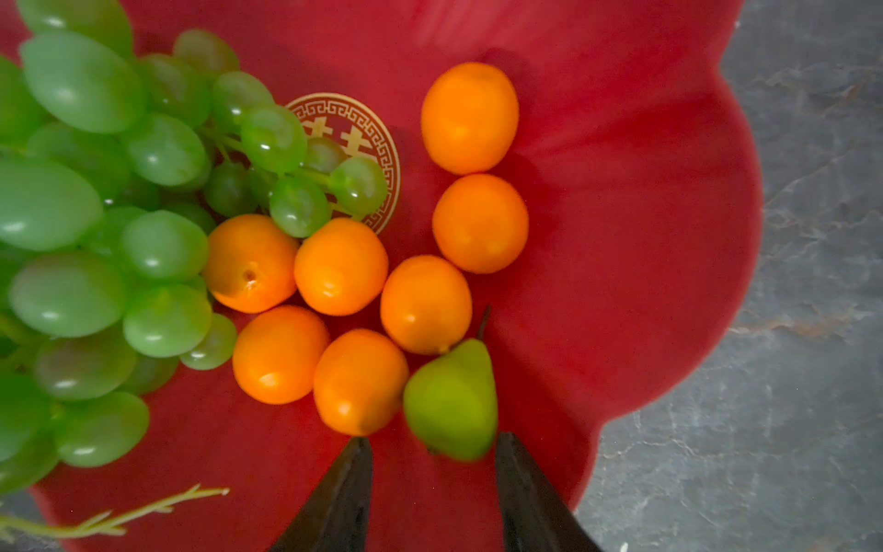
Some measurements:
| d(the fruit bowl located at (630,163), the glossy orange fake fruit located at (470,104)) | 4.9 centimetres. |
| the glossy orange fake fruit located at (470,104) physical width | 3.1 centimetres. |
